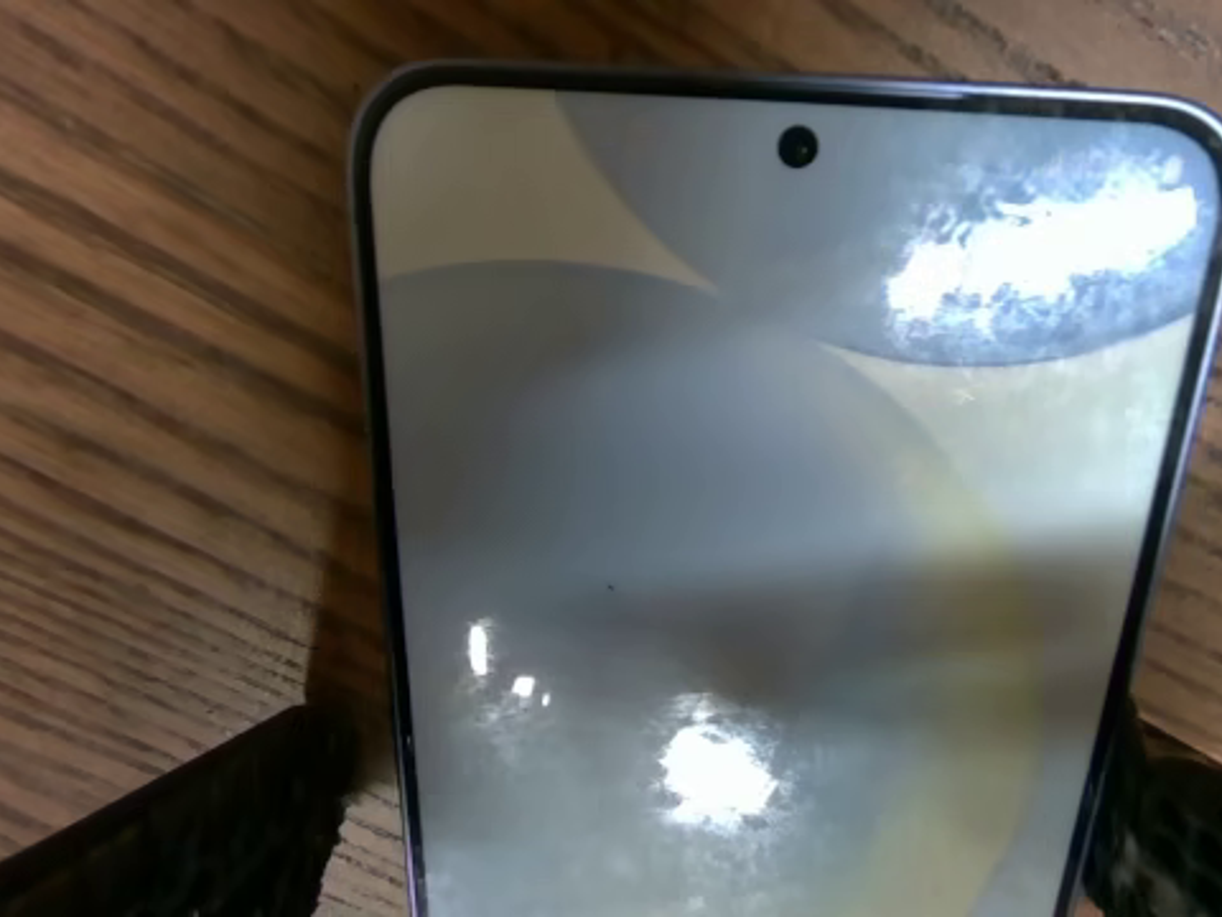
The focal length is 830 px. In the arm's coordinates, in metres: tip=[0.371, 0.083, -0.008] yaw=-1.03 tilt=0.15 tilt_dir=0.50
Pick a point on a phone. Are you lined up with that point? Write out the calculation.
Phone: pixel (795, 317)
Spot straight below the gripper: (711, 752)
Offset right in the image ≈ 0.008 m
Offset up in the image ≈ 0.050 m
Image right, in the arm's axes = (cos(yaw), sin(yaw)) = (cos(-1.03), sin(-1.03)) = (0.515, -0.857)
Image up, in the arm's axes = (-sin(yaw), cos(yaw)) = (0.857, 0.515)
Move = offset right × image right + offset up × image up = 0.008 × (0.515, -0.857) + 0.050 × (0.857, 0.515) = (0.047, 0.019) m
Target = tip + move = (0.371, 0.083) + (0.047, 0.019) = (0.418, 0.102) m
Length of the move = √(0.047² + 0.019²) = 0.051 m
Lined up (within 0.02 m)? 0.051 ≥ 0.02, so no
